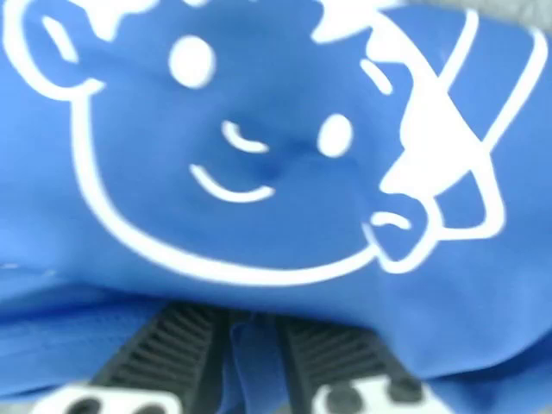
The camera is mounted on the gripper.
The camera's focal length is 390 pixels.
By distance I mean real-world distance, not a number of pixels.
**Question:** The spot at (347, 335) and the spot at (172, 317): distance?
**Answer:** 0.045 metres

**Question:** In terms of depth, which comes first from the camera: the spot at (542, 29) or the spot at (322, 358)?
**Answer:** the spot at (322, 358)

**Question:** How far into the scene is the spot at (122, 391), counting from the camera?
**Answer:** 0.076 metres

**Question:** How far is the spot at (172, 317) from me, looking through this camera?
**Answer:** 0.100 metres

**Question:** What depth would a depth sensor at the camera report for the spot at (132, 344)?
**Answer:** 0.090 metres

